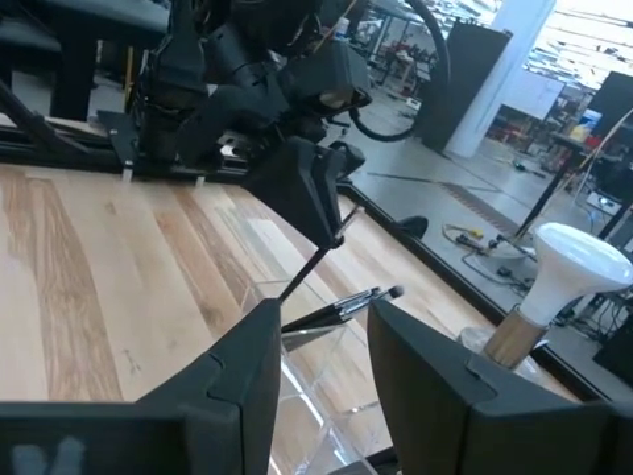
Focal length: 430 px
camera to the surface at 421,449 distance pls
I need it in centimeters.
Estimated at 7.6 centimeters.
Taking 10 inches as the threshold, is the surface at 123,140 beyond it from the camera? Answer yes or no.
yes
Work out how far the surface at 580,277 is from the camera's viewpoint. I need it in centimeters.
Depth: 41.2 centimeters.
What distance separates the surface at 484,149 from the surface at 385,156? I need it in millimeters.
Looks like 1352 millimeters.
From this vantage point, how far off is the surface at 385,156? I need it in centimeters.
The camera is 478.3 centimeters from the surface at 385,156.
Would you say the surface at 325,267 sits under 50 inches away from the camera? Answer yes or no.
yes
